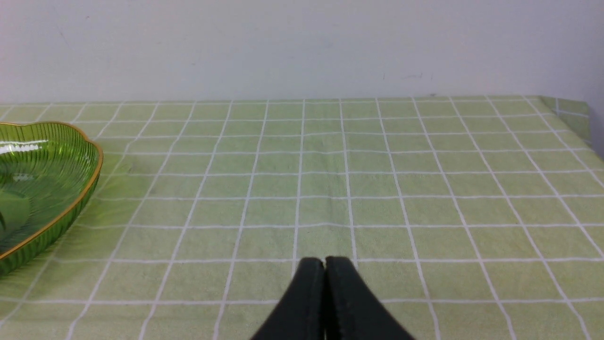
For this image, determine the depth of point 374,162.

That's 17 in.

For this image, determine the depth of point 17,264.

That's 12 in.

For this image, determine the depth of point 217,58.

That's 21 in.

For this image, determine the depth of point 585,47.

That's 21 in.

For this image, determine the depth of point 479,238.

That's 14 in.

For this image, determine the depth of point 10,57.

That's 21 in.

